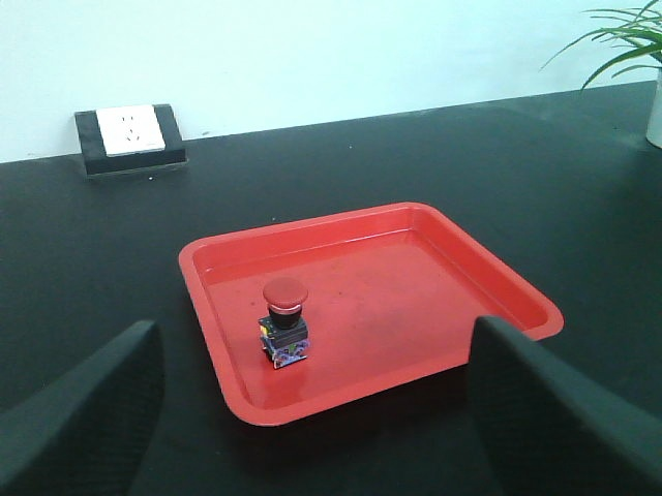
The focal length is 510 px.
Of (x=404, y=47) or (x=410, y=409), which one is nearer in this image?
(x=410, y=409)

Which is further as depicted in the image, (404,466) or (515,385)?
(404,466)

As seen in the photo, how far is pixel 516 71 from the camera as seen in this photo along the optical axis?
3.903 ft

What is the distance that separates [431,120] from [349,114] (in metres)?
0.173

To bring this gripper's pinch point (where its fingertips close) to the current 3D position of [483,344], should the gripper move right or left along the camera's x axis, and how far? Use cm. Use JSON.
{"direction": "right", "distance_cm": 3.5}

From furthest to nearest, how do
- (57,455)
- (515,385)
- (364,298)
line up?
1. (364,298)
2. (515,385)
3. (57,455)

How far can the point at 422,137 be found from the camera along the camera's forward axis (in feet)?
3.161

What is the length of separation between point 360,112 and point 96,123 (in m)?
0.499

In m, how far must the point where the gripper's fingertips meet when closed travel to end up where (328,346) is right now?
0.370

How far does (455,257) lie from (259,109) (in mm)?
494

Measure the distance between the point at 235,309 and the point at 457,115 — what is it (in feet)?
2.475

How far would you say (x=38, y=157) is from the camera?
2.637ft

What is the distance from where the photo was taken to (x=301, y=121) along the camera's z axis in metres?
0.985

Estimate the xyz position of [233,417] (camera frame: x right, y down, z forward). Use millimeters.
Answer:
(-71, 154, 410)

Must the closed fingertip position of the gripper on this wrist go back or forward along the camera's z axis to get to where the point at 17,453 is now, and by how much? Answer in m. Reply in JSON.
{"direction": "back", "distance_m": 0.054}

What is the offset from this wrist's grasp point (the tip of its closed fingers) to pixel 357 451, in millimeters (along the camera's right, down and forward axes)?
(27, 143, 273)

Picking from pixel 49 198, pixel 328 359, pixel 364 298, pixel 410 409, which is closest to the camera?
pixel 410 409

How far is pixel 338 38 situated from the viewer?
93.8 cm

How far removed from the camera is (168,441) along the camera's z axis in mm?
390

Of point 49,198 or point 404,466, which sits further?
point 49,198

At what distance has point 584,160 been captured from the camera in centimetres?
90.9

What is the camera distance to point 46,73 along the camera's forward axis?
0.755 m

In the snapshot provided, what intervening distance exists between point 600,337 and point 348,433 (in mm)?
288

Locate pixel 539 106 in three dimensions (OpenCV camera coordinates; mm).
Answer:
(493, -268, 1167)

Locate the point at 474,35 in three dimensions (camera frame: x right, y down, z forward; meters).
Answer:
(0.320, -0.398, 1.079)

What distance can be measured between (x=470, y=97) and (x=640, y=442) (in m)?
1.171

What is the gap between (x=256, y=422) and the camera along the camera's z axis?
37.2 centimetres
